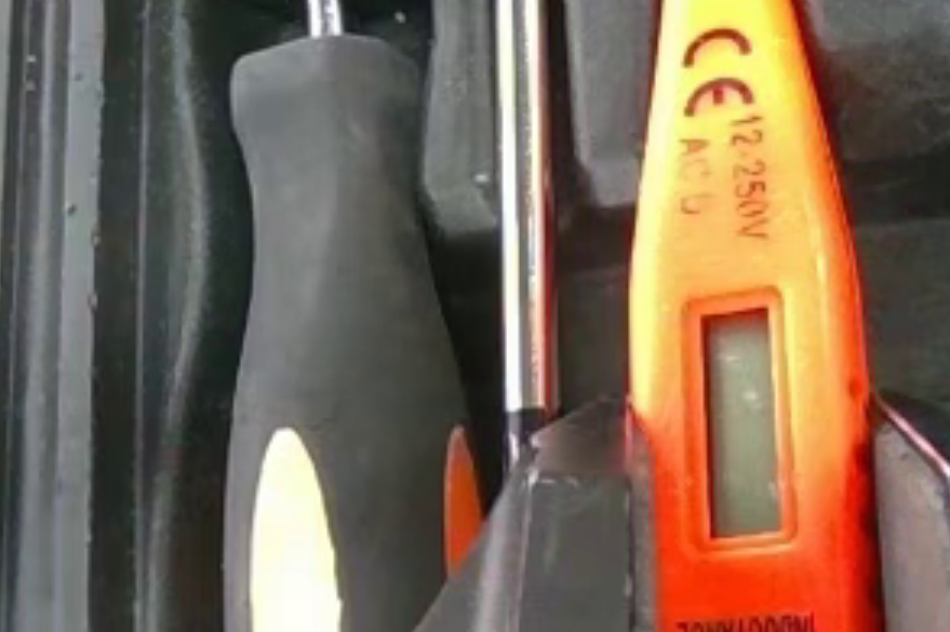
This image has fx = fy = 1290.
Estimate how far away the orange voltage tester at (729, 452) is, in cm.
9.3
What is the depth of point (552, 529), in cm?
7.9
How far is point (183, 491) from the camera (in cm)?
12.2
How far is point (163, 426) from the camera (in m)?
0.123
